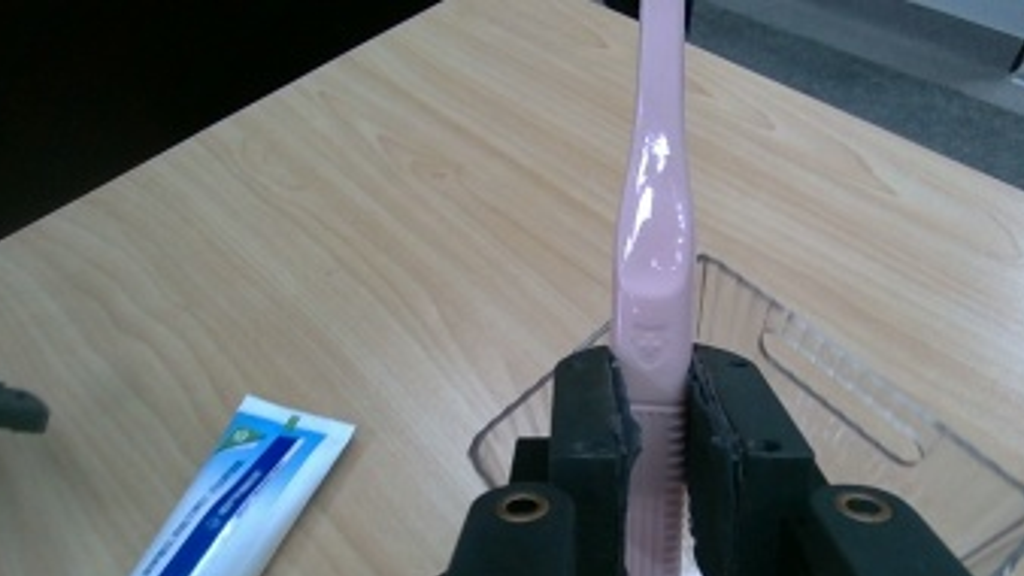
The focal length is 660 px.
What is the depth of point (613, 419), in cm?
8.3
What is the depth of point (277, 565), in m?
0.270
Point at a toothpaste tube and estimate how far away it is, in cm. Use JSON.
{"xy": [280, 447], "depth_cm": 28.6}
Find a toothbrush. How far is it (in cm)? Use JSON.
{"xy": [652, 225], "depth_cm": 9.7}
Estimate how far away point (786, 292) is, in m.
0.330
